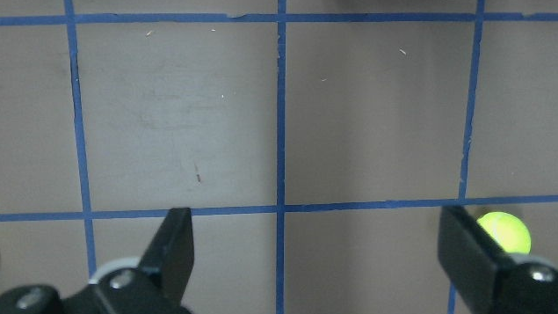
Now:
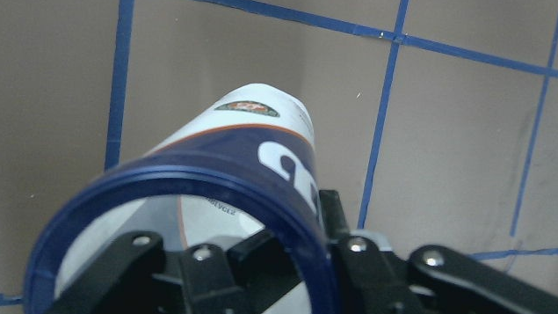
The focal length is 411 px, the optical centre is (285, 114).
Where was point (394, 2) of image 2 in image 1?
out of view
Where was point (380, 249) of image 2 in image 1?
on the gripper
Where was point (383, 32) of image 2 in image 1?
out of view
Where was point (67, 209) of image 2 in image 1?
on the gripper
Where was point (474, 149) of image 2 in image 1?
out of view
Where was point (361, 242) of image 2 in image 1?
on the gripper
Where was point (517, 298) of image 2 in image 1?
on the gripper
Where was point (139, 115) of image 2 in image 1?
out of view
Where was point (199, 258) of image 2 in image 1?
on the gripper
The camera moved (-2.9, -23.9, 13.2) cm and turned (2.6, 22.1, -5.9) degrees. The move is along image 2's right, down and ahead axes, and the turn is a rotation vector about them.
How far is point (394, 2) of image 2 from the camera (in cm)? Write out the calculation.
In image 1: out of view, so can't triangulate
Estimated depth: about 38.8 cm
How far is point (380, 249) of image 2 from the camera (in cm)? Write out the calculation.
In image 1: it moves with the camera, so can't triangulate
Estimated depth: about 11.3 cm
